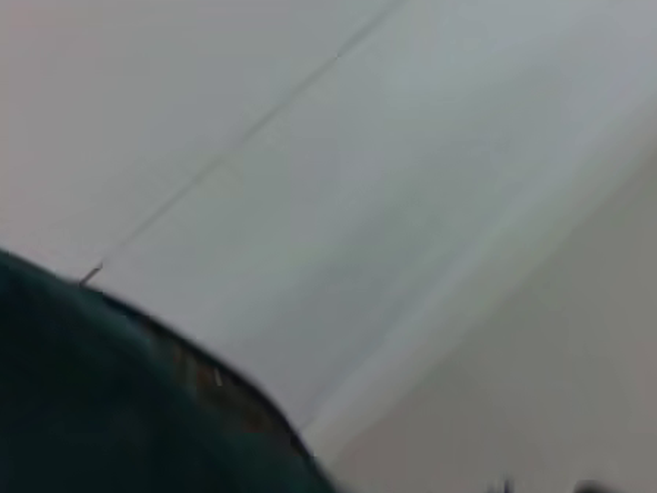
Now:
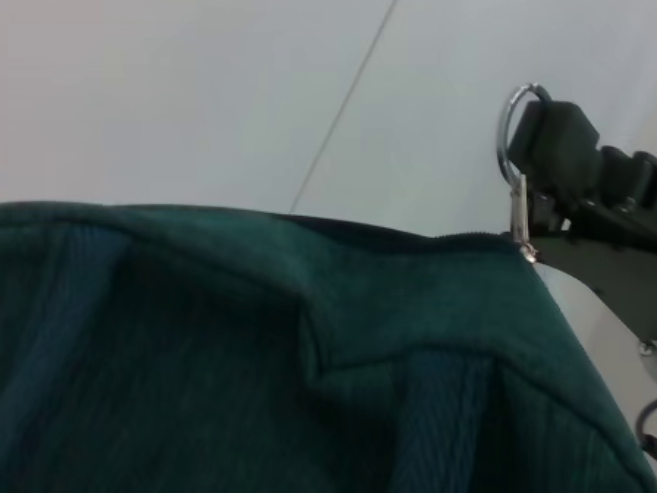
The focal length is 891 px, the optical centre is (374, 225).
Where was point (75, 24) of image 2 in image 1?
out of view
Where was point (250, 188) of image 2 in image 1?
[103, 195]
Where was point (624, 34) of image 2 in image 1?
[504, 173]
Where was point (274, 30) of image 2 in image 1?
[191, 60]
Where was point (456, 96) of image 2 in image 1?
[337, 176]
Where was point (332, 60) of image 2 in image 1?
[234, 106]
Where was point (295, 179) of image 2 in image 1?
[152, 201]
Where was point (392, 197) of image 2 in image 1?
[239, 246]
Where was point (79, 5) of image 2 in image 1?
out of view
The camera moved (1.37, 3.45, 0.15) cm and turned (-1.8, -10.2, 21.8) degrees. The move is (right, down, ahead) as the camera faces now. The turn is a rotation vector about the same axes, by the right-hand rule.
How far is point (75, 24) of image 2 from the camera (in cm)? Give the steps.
In image 1: out of view, so can't triangulate
Depth by eye ~ 44.1 cm
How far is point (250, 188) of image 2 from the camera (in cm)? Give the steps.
In image 1: (103, 195)
Lens distortion: small
With the camera's turn undone = (103, 195) rotated by (1.8, 10.2, -21.8) degrees = (268, 239)
Parallax in y = 239 - 188 = 51 px
Pixels from centre = 239 - 225 = 14 px
Depth = (focal length * move down - pixels from centre * move ahead) / parallax = (891 * 3.45 - 14 * 0.15) / 51 = (3073.95 - 2.1) / 51 = 3071.85 / 51 = 60.2 cm
